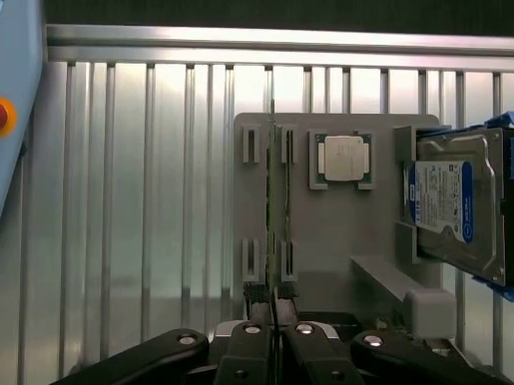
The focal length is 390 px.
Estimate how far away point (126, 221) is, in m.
0.390
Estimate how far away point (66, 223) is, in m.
0.387
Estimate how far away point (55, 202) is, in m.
0.387
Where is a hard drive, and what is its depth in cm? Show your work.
Pixel: (469, 183)
Endpoints: (468, 273), (475, 128)
Apparent size = √((475 − 468)² + (273 − 128)²) = 145 px
Physical size ≈ 10.3 cm
Depth = focal length × physical size ÷ apparent size = 390 × 10.3 ÷ 145 = 27.7 cm
